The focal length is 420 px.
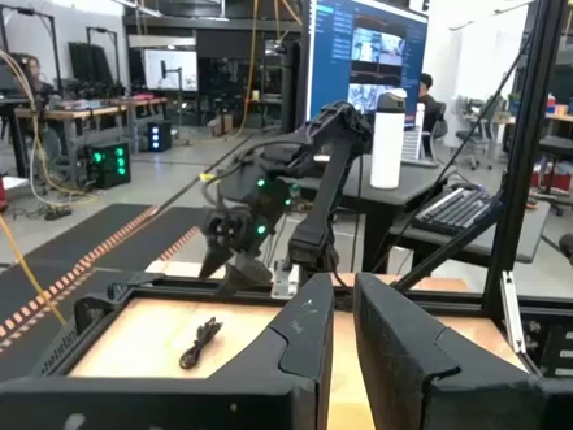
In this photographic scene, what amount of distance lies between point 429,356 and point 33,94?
4571 millimetres

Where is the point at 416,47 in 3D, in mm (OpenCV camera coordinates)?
(447, -574, 1435)

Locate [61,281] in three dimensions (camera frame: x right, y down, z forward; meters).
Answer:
(-1.331, 0.394, 2.524)

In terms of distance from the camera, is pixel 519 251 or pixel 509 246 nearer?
pixel 509 246

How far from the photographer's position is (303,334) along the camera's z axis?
71 millimetres

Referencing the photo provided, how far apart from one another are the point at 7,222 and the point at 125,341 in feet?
11.00

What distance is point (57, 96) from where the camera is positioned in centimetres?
429.7

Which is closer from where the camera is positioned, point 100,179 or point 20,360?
point 20,360

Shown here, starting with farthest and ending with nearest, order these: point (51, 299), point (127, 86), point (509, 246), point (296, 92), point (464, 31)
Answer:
point (127, 86), point (464, 31), point (51, 299), point (296, 92), point (509, 246)

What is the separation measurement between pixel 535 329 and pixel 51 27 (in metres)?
5.35

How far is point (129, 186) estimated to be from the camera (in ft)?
14.92

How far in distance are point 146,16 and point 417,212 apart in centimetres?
530.6

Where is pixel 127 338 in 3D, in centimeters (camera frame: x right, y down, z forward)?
(-26.5, 20.7, 70.7)

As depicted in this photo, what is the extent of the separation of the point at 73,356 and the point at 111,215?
3.25 metres

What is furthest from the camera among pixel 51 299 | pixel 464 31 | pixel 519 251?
pixel 464 31

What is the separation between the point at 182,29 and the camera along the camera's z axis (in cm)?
537.1

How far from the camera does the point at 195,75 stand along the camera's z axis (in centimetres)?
548.1

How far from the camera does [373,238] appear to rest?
1111mm

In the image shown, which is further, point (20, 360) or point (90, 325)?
point (20, 360)

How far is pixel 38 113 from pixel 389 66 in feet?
11.87

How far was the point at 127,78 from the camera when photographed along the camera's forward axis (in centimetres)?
534.0

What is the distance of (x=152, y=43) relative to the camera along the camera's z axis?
5.35m

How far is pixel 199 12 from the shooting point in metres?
5.32
